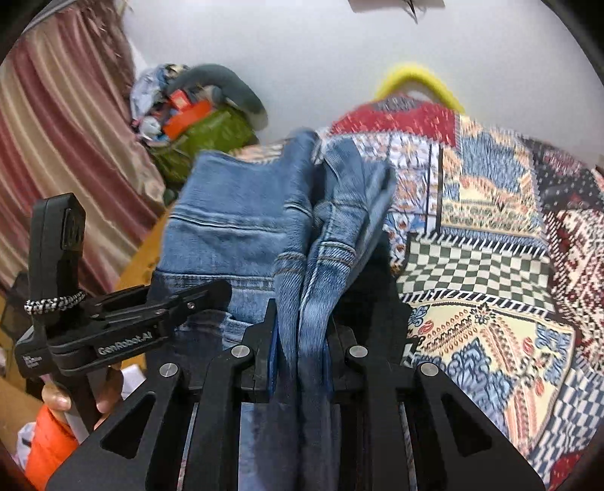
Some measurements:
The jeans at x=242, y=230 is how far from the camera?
16.4 centimeters
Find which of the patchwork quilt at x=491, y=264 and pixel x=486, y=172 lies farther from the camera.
pixel x=486, y=172
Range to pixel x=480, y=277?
19.2 centimeters
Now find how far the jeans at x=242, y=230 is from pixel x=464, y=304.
20.3 centimeters
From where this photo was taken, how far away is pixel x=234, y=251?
16.6 centimeters
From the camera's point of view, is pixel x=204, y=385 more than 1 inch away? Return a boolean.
true
